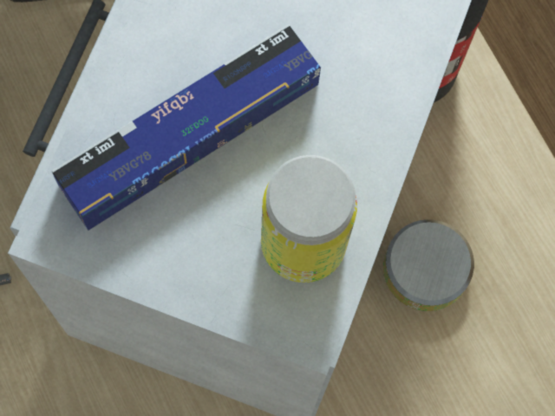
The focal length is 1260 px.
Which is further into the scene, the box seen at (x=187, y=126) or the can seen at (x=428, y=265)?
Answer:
The can
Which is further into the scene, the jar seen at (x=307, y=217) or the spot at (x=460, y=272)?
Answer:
The spot at (x=460, y=272)
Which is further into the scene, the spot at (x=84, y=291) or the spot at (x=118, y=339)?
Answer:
The spot at (x=118, y=339)
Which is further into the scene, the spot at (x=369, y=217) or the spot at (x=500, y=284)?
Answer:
The spot at (x=500, y=284)
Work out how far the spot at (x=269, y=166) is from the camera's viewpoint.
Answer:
~93.1 cm
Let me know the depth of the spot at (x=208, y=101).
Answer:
~90.7 cm
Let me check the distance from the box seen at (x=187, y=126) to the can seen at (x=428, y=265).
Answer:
~38.2 cm
